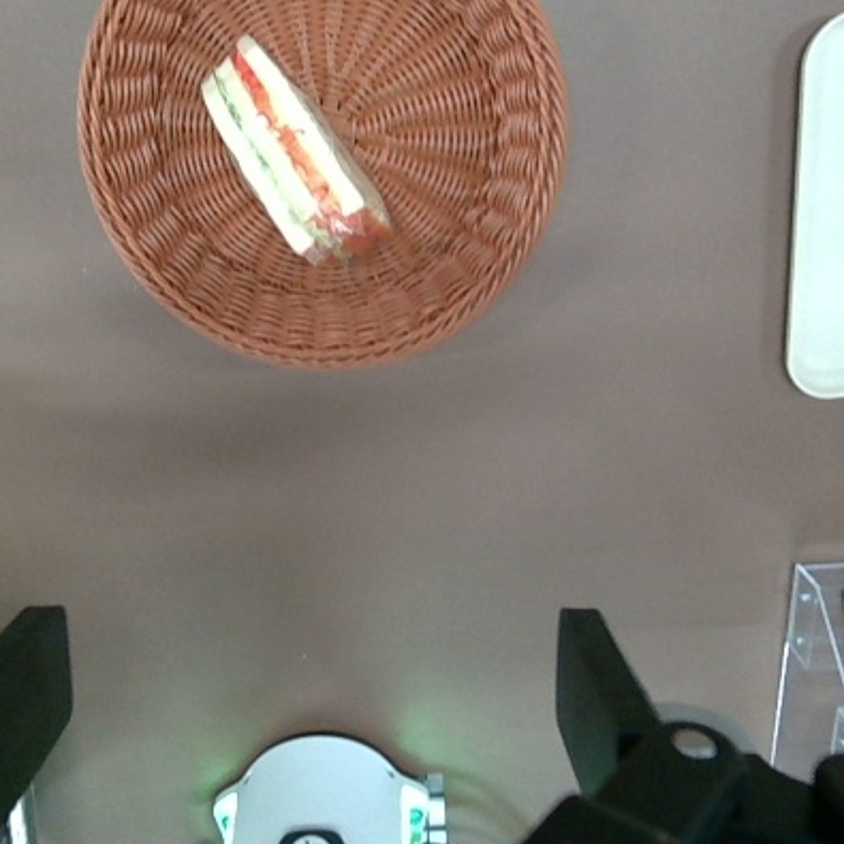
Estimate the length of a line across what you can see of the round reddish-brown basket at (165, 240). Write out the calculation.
Actual span ≈ 29.0 cm
Edge pixels: (77, 115), (565, 115)
Span in the image = 565 - 77 = 488 px
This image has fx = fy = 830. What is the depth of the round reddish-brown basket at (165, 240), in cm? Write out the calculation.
Depth = focal length · actual span / span in the image = 830 · 29.0 / 488 = 49.3 cm
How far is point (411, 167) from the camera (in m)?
0.543
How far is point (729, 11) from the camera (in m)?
0.527
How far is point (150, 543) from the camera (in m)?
0.652
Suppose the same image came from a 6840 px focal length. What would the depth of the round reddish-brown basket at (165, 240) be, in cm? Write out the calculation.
Depth = focal length · actual span / span in the image = 6840 · 29.0 / 488 = 406.5 cm
